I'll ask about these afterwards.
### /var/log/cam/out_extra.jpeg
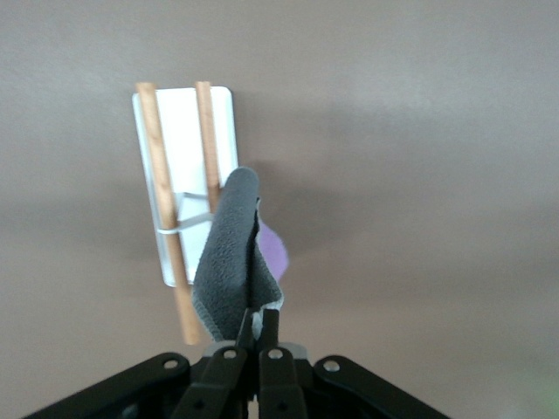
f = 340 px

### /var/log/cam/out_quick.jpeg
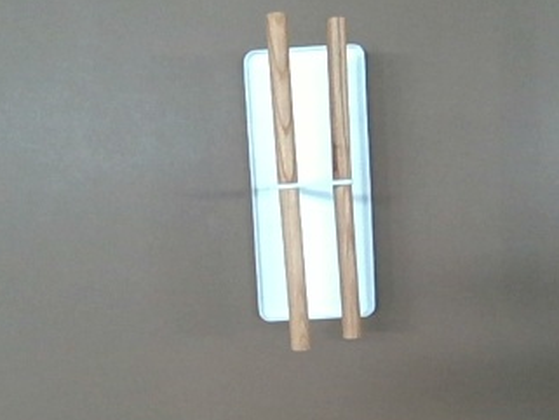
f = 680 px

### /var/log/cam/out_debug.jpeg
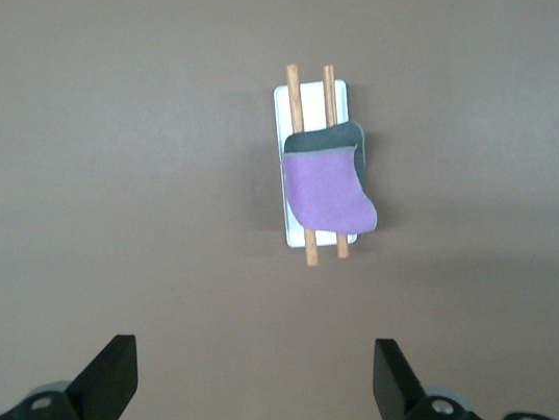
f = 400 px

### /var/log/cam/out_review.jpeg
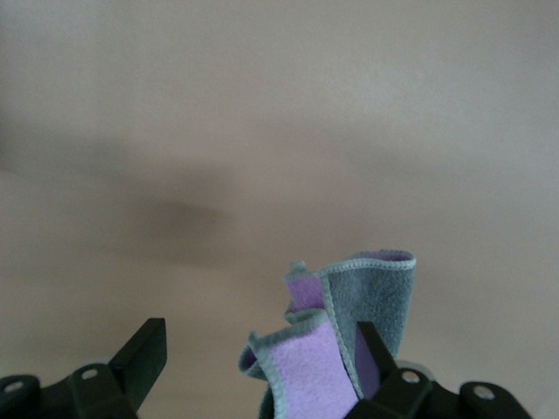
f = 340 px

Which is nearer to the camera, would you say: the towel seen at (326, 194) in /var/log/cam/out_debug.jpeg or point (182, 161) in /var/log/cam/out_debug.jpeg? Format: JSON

{"result": "towel seen at (326, 194) in /var/log/cam/out_debug.jpeg"}

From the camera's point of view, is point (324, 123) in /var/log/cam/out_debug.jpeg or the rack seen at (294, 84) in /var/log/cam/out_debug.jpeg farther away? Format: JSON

{"result": "point (324, 123) in /var/log/cam/out_debug.jpeg"}

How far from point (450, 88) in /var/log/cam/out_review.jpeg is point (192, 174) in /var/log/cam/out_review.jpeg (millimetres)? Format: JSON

{"result_mm": 327}

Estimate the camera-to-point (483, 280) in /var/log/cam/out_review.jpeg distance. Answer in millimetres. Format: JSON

{"result_mm": 535}

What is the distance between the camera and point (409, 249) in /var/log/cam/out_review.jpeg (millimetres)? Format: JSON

{"result_mm": 485}

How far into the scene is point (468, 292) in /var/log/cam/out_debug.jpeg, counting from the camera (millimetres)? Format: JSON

{"result_mm": 605}

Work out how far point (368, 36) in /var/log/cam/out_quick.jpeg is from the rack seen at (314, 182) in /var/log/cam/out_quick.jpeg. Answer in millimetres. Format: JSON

{"result_mm": 137}

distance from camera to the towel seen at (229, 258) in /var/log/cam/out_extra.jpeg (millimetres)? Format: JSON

{"result_mm": 183}

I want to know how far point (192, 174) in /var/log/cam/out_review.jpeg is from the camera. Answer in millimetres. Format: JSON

{"result_mm": 392}

